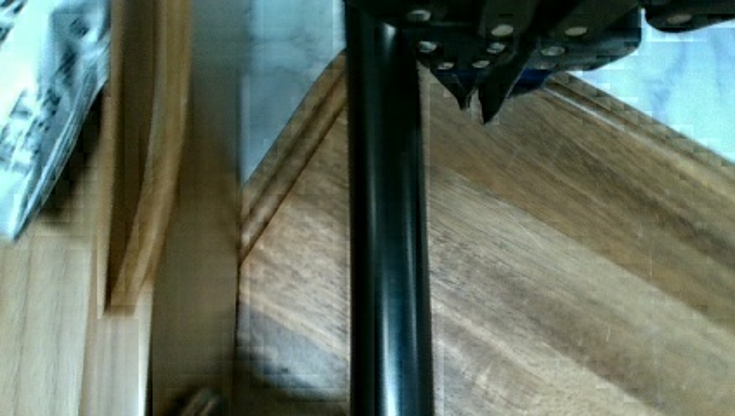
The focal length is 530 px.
From the look of it, pixel 252,309 is 20 centimetres from the camera.
The estimated depth of pixel 347,312 from the camera is 20 centimetres.
The actual distance between pixel 252,309 and the black handle seen at 389,260 is close to 8 centimetres.
Relative to the camera, the black handle seen at 389,260 sits at a depth of 14 centimetres.
Measured in 3D, the distance from pixel 195,248 to pixel 347,312 is 8 centimetres.
As for pixel 188,378 and pixel 285,250, the farther away is pixel 285,250.
Looking at pixel 134,165 and pixel 195,248, the camera sits closer to pixel 134,165.
From the lens, pixel 477,307 is about 21 centimetres away.
